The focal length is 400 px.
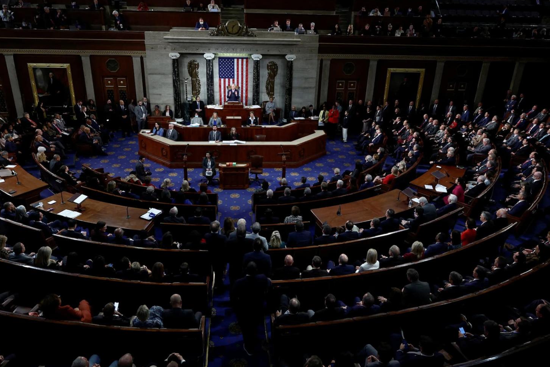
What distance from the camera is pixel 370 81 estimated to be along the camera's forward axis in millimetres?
18431

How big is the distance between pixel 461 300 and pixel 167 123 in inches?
505

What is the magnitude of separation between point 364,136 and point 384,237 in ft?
29.4

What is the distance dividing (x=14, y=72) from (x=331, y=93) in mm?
13527

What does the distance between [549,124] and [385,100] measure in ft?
21.7

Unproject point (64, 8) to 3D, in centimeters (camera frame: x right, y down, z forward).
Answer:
(-920, -766, 1754)

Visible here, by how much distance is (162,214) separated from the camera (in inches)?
340

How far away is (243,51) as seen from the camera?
16.8 metres

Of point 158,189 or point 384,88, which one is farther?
point 384,88

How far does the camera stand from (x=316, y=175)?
13.1m

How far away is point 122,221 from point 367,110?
12793mm

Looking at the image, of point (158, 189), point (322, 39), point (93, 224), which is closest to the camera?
point (93, 224)

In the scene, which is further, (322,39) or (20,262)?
(322,39)

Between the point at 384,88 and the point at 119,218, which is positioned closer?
the point at 119,218

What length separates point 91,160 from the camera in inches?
546

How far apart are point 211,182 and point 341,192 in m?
4.35

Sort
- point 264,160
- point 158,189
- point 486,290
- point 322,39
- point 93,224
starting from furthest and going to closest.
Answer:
point 322,39, point 264,160, point 158,189, point 93,224, point 486,290

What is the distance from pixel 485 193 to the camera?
929 centimetres

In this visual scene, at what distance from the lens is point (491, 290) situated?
5593mm

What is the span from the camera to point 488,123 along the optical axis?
1547 centimetres

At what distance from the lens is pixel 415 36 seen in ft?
57.9

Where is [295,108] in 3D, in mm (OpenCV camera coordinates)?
(904, -3262, 17553)

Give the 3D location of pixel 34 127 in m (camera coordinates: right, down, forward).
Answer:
(-8.72, -2.04, 14.51)
